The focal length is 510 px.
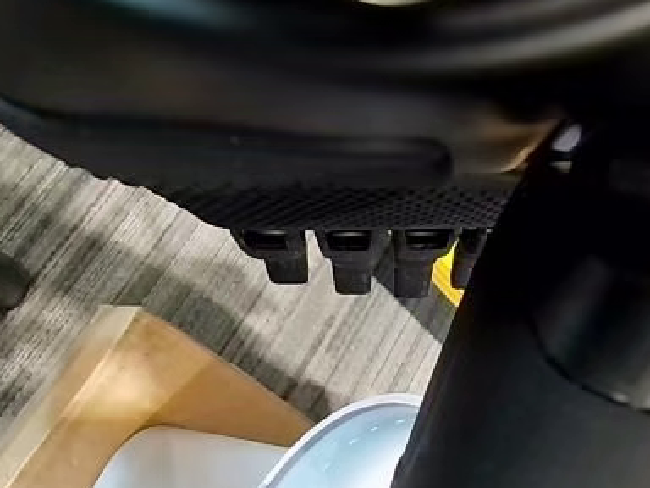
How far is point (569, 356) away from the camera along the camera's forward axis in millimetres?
66

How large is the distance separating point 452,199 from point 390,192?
0.01 metres

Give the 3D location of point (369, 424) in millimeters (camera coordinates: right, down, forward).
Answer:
(17, 68, 186)

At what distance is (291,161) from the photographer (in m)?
0.07

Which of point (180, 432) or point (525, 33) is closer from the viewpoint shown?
point (525, 33)

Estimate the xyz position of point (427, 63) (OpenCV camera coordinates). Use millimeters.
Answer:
(10, -17, 53)

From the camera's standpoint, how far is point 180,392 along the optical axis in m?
0.44

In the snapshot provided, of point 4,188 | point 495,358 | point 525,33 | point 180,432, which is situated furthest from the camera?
point 4,188

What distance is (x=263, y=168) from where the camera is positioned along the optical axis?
70mm

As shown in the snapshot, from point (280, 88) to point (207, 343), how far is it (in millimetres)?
560

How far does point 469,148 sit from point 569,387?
0.04 metres

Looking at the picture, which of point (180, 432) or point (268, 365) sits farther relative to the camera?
point (268, 365)

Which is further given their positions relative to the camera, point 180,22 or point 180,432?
point 180,432

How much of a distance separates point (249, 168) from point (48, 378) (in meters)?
0.53

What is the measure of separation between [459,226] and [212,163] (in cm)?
4.6

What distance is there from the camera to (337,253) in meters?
0.16

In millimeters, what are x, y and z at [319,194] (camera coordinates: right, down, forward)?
(-1, -8, 89)

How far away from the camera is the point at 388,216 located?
0.09 metres

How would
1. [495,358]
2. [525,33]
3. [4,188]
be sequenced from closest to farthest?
1. [525,33]
2. [495,358]
3. [4,188]

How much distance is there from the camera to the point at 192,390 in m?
0.44

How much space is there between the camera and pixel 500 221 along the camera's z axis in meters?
0.08

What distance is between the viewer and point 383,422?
18.6 cm
